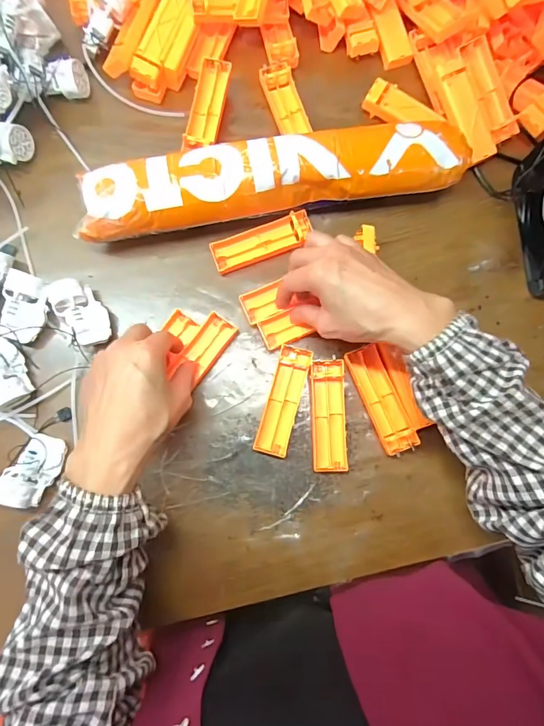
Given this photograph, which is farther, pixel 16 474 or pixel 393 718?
pixel 16 474

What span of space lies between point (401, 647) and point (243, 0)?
23.68 inches

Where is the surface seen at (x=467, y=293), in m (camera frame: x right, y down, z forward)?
(0.214, -0.076, 0.436)

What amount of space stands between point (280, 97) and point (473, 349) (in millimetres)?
364

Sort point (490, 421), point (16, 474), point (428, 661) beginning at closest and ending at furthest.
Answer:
1. point (428, 661)
2. point (490, 421)
3. point (16, 474)

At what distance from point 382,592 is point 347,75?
1.794 ft

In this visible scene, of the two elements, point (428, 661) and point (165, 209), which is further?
point (165, 209)

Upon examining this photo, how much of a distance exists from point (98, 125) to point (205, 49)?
0.151 m

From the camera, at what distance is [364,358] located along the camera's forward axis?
40.9cm

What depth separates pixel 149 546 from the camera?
1.288ft

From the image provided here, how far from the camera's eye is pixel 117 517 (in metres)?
0.280

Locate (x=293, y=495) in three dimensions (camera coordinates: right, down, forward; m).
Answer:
(0.022, 0.134, 0.398)

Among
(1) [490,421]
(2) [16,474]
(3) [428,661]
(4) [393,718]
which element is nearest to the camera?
(4) [393,718]

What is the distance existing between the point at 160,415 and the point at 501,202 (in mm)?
434

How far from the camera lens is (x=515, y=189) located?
44.5 cm

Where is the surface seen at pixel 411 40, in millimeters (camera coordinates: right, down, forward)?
(161, -371, 461)

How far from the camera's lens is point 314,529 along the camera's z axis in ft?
1.287

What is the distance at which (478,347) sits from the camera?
0.299 meters

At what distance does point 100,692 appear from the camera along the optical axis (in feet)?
0.887

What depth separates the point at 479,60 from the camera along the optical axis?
17.33 inches

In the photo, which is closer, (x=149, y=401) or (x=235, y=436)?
(x=149, y=401)

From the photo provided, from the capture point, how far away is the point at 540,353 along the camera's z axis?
430 millimetres

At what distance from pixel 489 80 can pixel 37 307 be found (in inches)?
21.55
